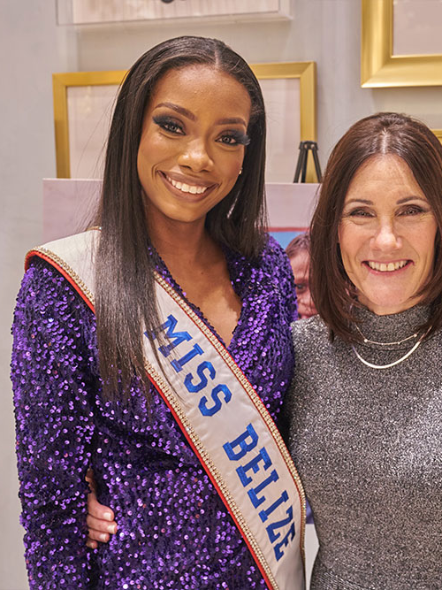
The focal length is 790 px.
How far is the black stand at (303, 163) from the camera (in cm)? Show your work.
Edge pixels: (304, 140), (304, 183)
Actual span ≈ 9.3 cm
Span in pixels = 183 − 140 = 43 px
Distance = focal length × actual span / span in pixels = 790 × 9.3 / 43 = 170.9 cm
